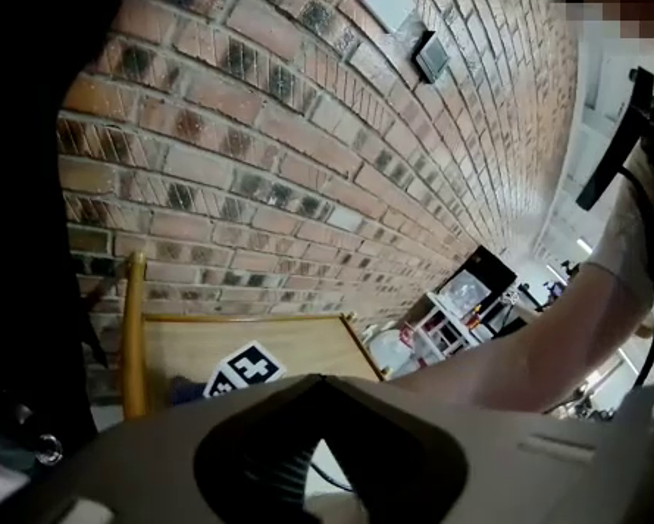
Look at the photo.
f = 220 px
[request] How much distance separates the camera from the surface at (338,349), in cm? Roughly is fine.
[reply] 66 cm
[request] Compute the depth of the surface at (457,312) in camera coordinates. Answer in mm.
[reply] 1341 mm
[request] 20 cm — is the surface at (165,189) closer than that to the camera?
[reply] No
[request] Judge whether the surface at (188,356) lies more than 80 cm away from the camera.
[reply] No
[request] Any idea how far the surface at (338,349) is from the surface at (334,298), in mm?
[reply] 227 mm
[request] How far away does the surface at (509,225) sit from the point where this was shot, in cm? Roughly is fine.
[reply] 156 cm
